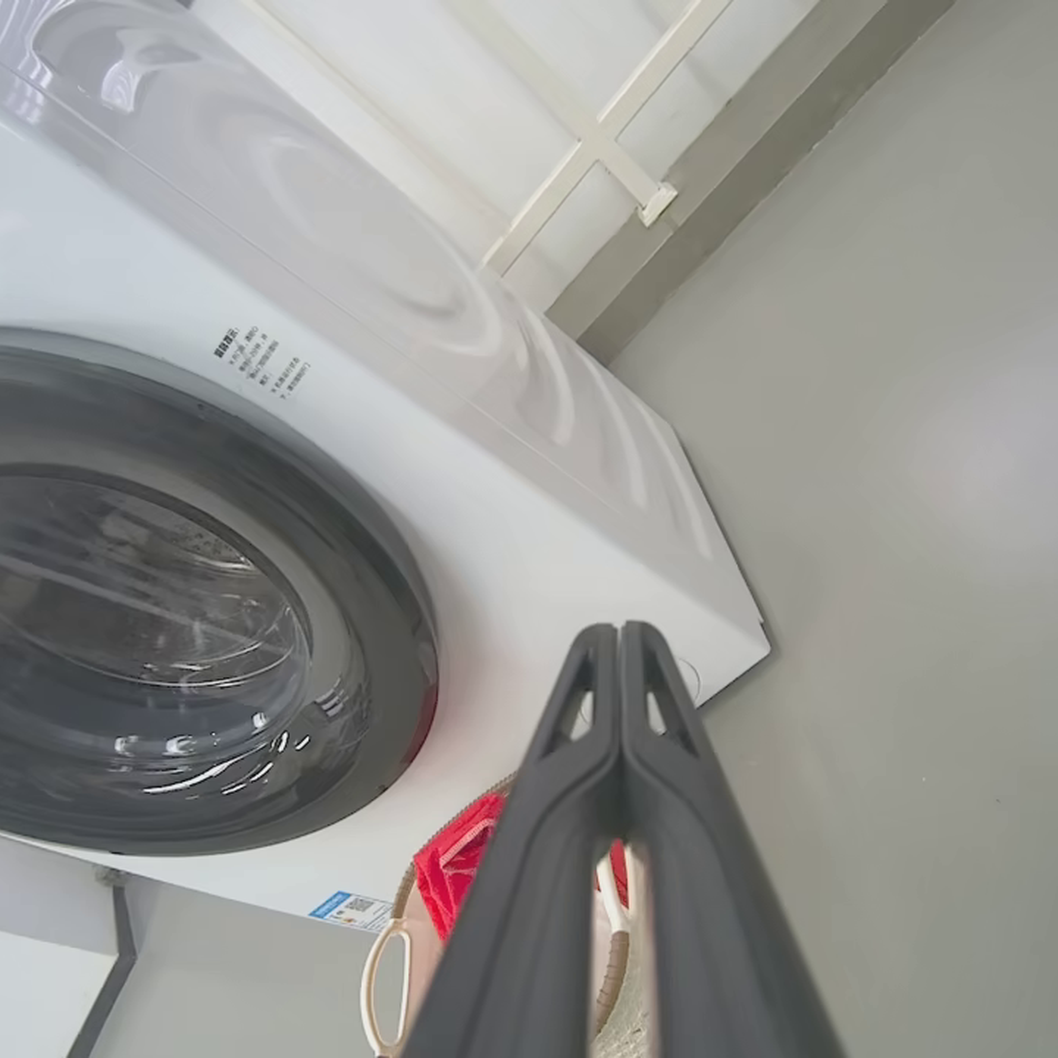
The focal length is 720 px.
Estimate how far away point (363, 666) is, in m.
0.572
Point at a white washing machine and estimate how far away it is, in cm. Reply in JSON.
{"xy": [168, 504], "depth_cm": 48.6}
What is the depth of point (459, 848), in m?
0.605
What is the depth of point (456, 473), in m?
0.498
